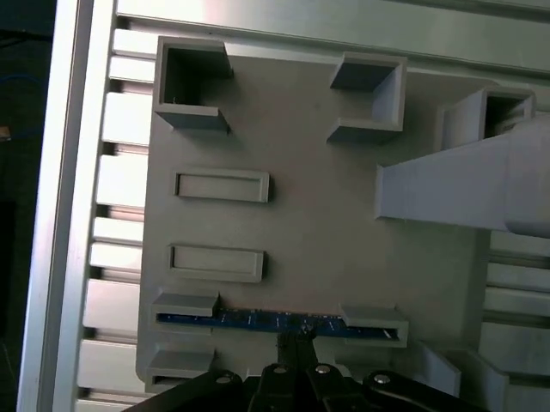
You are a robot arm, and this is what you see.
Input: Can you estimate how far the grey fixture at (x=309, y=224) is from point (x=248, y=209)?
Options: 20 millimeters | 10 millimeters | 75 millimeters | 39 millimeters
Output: 39 millimeters
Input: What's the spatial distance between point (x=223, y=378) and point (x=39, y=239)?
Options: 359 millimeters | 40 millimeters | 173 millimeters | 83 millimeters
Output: 173 millimeters
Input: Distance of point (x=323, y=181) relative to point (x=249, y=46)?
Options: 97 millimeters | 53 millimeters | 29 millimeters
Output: 97 millimeters
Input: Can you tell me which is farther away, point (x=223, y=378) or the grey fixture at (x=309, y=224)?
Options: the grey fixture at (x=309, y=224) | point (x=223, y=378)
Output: the grey fixture at (x=309, y=224)
